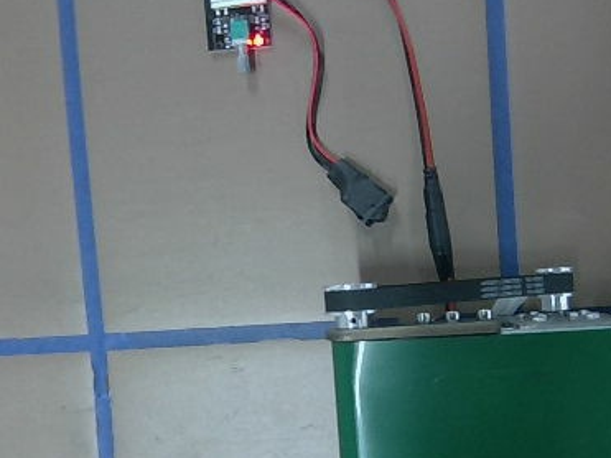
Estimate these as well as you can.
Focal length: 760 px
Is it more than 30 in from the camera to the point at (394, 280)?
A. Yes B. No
B. No
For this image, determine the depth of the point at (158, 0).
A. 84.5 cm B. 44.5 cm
B. 44.5 cm
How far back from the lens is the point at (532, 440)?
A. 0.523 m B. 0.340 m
B. 0.340 m
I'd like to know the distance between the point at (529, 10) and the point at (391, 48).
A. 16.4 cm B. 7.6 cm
B. 7.6 cm
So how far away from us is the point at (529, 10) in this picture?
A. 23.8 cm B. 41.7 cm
B. 41.7 cm
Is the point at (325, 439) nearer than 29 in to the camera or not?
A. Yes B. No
A. Yes
